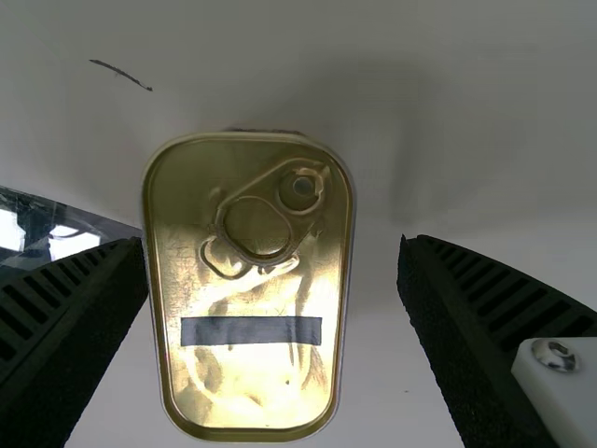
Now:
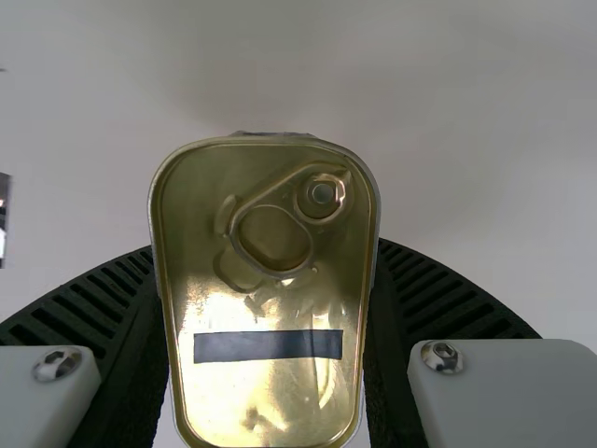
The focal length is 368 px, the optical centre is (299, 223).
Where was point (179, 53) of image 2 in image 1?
[400, 71]
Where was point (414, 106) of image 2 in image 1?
out of view
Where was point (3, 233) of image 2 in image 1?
hidden
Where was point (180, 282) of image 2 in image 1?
moved
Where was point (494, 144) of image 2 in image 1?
out of view
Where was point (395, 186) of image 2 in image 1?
out of view
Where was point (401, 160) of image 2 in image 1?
out of view
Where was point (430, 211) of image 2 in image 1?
out of view
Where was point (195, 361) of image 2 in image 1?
moved
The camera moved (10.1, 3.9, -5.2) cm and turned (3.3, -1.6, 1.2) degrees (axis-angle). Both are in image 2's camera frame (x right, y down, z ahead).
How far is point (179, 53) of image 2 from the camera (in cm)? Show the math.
Same point in image 1: (400, 71)
Lens distortion: small
Without the rotation = (400, 71) rotated by (-3.3, 1.6, -1.2) degrees = (406, 92)
Shift in x = 406 - 179 = 227 px
Pixels from centre = 406 - 299 = 107 px
Depth = (focal length × move right - pixels from centre × move ahead) / shift = (368 × 10.1 - 107 × (-5.2)) / 227 = (3716.8 - (-556.4)) / 227 = 4273.2 / 227 = 18.8 cm
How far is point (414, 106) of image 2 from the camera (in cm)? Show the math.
Same point in image 1: out of view, so can't triangulate
Estimated depth ≈ 19.3 cm
